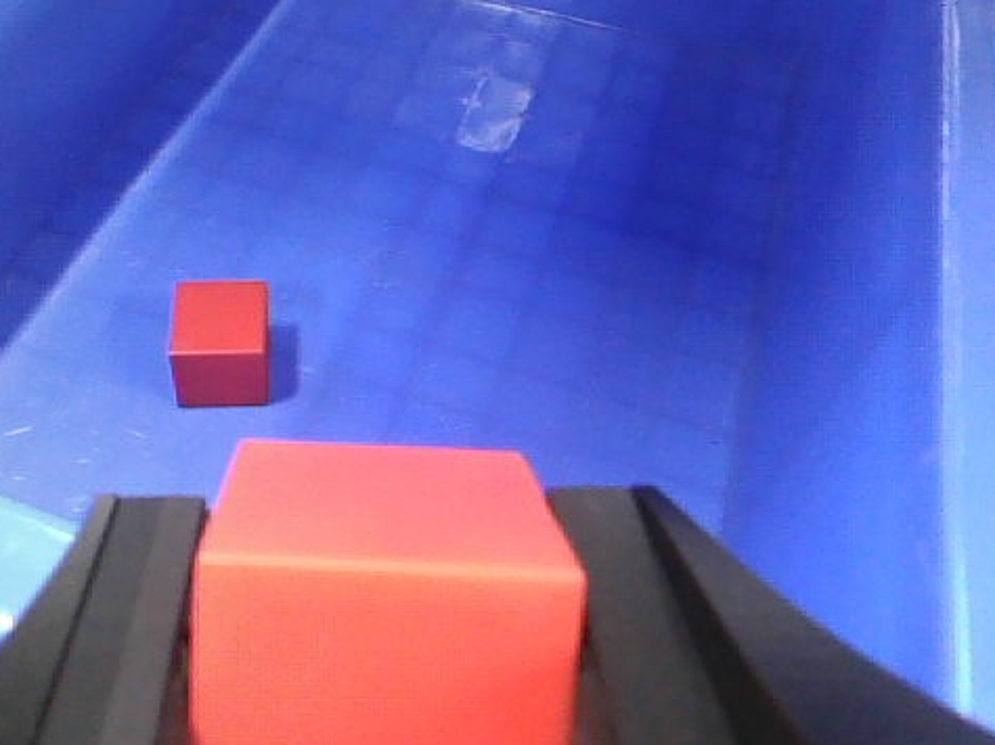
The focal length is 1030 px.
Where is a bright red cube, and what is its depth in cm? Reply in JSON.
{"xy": [384, 641], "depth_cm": 9.0}
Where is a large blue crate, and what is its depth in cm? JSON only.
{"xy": [874, 231], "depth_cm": 30.4}
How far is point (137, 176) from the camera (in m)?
0.483
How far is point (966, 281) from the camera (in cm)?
23.3
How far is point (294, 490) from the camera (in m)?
0.104
